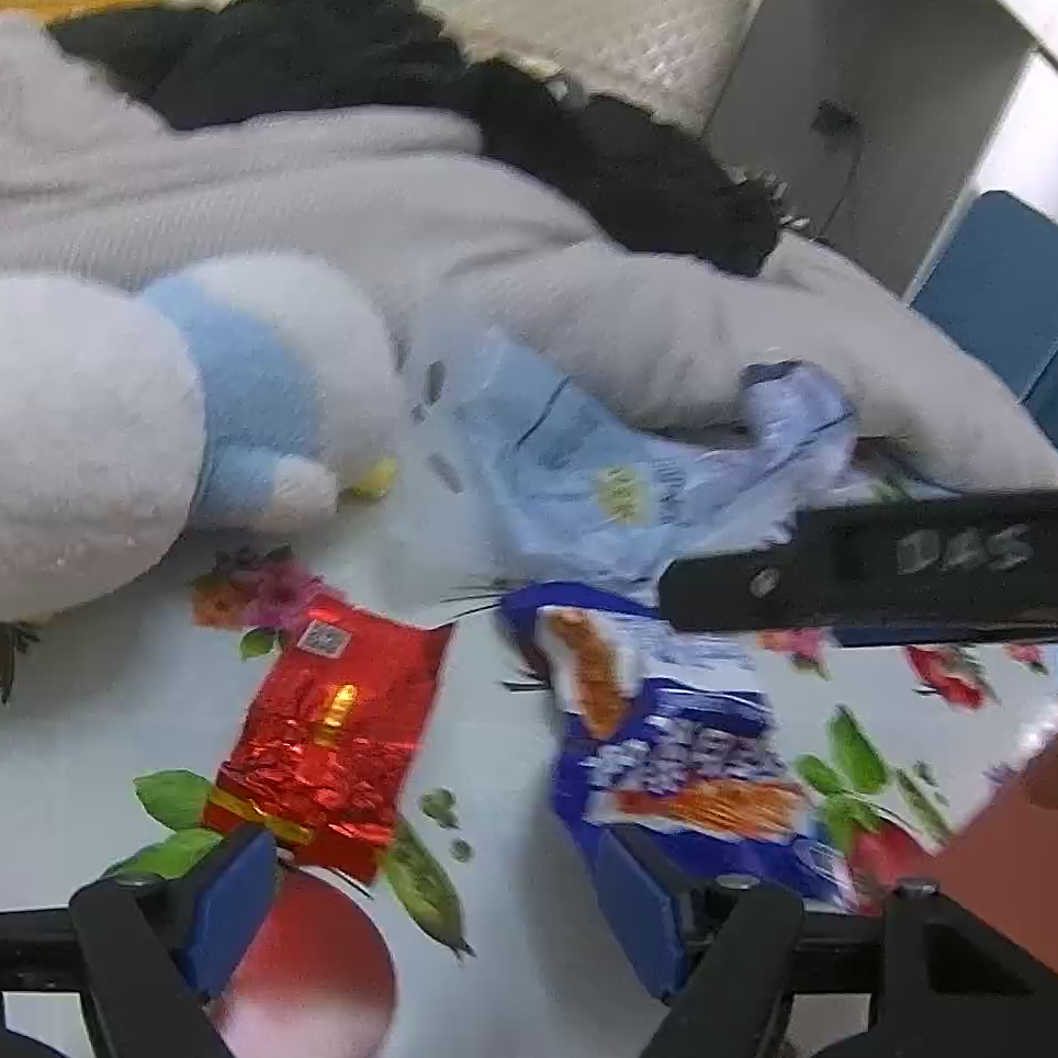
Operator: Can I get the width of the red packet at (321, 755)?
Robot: 5.3 cm
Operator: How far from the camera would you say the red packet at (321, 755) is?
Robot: 24.4 cm
